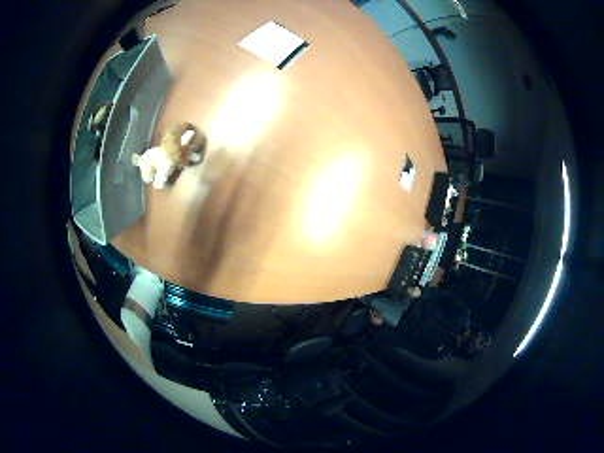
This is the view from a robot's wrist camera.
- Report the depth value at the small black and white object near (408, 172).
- About 68 centimeters.
